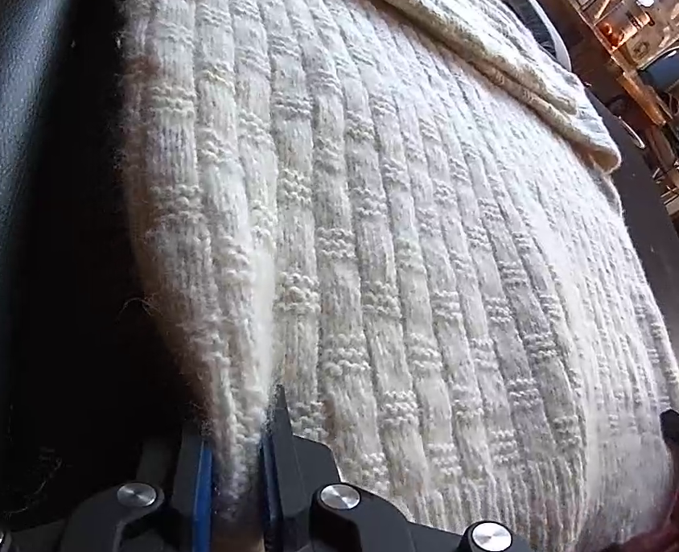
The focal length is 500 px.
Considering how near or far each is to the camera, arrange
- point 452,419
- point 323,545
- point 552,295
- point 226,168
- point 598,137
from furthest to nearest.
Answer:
point 598,137 → point 552,295 → point 452,419 → point 226,168 → point 323,545

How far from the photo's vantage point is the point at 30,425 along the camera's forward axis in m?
0.11

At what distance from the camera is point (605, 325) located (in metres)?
0.30

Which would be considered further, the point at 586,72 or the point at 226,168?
the point at 586,72

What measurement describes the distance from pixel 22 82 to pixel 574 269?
309 mm

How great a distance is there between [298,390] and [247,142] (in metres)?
0.08

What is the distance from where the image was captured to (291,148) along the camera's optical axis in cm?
17.6

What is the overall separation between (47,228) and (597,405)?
0.886 feet

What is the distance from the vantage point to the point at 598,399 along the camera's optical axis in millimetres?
246

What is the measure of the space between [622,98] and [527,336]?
1.54 metres

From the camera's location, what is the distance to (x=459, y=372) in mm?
180

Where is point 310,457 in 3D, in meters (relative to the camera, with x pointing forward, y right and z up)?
(0.102, -0.005, -0.039)

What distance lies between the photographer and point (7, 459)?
0.10m

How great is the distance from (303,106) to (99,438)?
143 mm

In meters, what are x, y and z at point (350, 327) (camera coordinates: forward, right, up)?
(0.160, 0.004, -0.016)

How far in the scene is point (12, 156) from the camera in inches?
5.25

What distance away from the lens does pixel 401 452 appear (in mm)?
150

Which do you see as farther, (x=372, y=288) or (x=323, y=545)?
(x=372, y=288)

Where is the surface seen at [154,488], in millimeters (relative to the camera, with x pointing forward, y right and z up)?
(80, -32, -40)

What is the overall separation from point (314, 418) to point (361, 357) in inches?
1.12

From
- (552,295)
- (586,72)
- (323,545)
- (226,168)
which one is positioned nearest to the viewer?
(323,545)

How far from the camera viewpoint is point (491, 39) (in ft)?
1.17

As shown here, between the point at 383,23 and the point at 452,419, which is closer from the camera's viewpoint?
the point at 452,419
